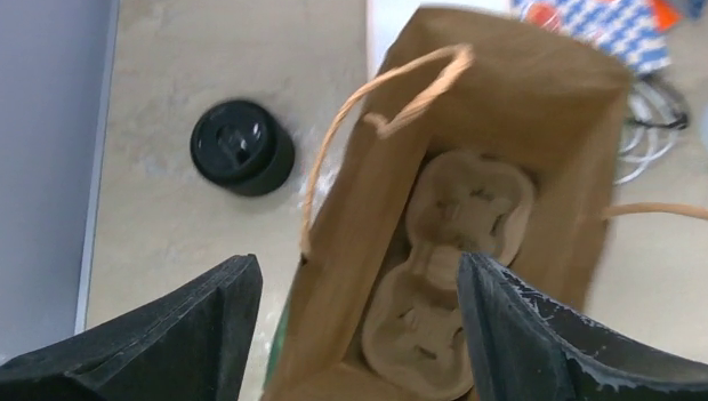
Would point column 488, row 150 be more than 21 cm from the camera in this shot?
yes
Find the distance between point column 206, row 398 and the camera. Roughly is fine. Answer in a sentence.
I'd say 11 cm.
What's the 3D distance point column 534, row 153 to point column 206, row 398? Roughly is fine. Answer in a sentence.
My estimate is 33 cm.
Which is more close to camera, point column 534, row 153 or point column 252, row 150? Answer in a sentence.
Point column 534, row 153 is nearer the lens.
